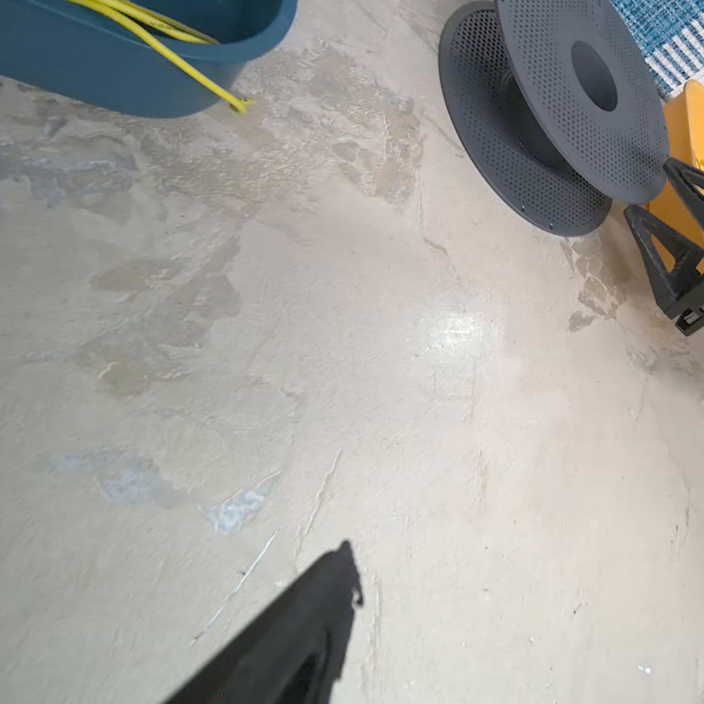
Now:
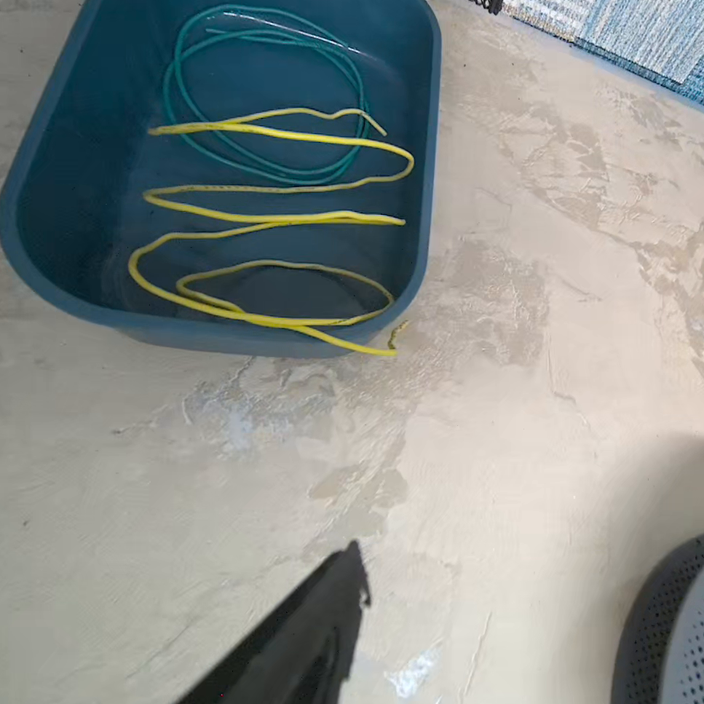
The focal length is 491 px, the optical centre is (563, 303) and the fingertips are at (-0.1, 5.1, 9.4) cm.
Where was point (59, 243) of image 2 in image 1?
out of view
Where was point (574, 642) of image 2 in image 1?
[434, 486]
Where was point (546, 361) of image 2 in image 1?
[417, 204]
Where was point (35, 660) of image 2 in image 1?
out of view
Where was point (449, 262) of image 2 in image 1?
[307, 64]
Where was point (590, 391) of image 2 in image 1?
[462, 246]
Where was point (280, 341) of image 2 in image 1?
[72, 23]
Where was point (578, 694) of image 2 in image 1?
[438, 537]
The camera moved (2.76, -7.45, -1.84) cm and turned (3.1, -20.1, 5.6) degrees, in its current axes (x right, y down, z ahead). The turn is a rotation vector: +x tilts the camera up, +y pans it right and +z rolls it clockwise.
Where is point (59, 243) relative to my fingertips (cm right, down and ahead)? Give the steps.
Same point in image 1: out of view, so can't triangulate
Depth ≈ 22.0 cm
Right of the camera ≈ -22.6 cm
Down from the camera ≈ -2.5 cm
Offset = (right, down, depth) − fingertips = (-22.6, -2.5, 22.0) − (-0.1, 5.1, 9.4) = (-22.5, -7.6, 12.6) cm
Would the fingertips close on that exact spot? no
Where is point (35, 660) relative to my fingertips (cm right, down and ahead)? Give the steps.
Same point in image 1: out of view, so can't triangulate
Depth ≈ 19.5 cm
Right of the camera ≈ -21.0 cm
Down from the camera ≈ 13.4 cm
Offset = (right, down, depth) − fingertips = (-21.0, 13.4, 19.5) − (-0.1, 5.1, 9.4) = (-20.9, 8.3, 10.1) cm
Would the fingertips close on that exact spot? no
